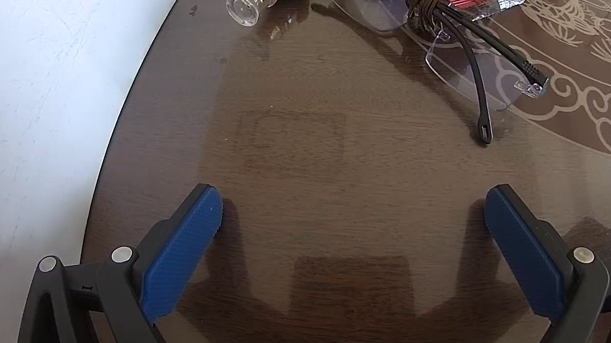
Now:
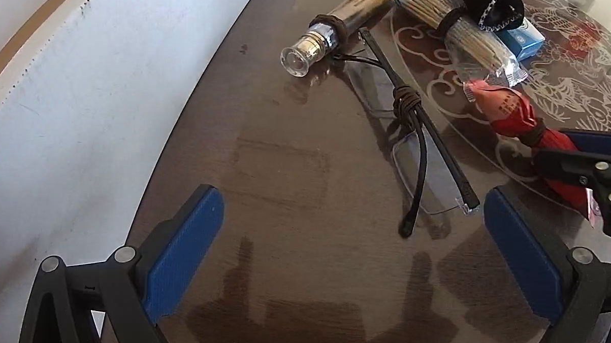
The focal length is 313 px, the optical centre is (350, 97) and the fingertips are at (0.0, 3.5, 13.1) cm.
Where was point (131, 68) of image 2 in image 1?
[52, 52]
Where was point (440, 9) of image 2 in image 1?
out of view
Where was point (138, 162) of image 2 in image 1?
[81, 152]
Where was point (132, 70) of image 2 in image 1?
[54, 54]
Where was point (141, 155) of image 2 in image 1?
[83, 144]
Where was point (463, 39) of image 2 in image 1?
out of view
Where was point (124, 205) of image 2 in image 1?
[74, 199]
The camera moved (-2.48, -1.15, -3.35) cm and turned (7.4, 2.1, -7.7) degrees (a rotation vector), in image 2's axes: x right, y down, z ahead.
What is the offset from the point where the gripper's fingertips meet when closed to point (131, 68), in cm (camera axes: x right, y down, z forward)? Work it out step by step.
Same point in image 1: (52, 52)
Lens distortion: too large to triangulate
Depth by eye ≈ 11.5 cm
Right of the camera ≈ -9.9 cm
Down from the camera ≈ -1.3 cm
Offset = (right, down, depth) − fingertips = (-9.9, -1.3, 11.5) − (0.0, 3.5, 13.1) = (-9.9, -4.8, -1.6) cm
Between the fingers? no
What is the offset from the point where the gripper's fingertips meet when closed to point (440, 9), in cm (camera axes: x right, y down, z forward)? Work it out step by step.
Same point in image 1: out of view, so can't triangulate
Depth by eye ≈ 22.8 cm
Right of the camera ≈ 6.9 cm
Down from the camera ≈ -6.8 cm
Offset = (right, down, depth) − fingertips = (6.9, -6.8, 22.8) − (0.0, 3.5, 13.1) = (6.9, -10.3, 9.7) cm
Between the fingers? no
